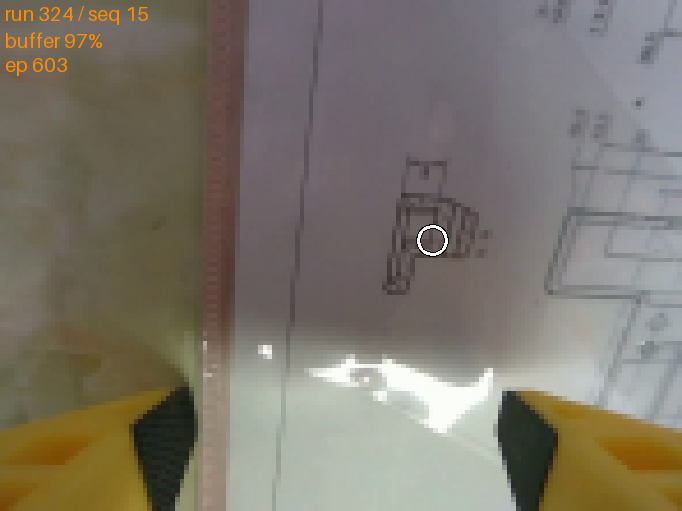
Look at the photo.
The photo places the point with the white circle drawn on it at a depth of 88mm.
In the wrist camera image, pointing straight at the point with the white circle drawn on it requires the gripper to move up.
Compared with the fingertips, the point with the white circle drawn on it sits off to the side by 18mm to the right.
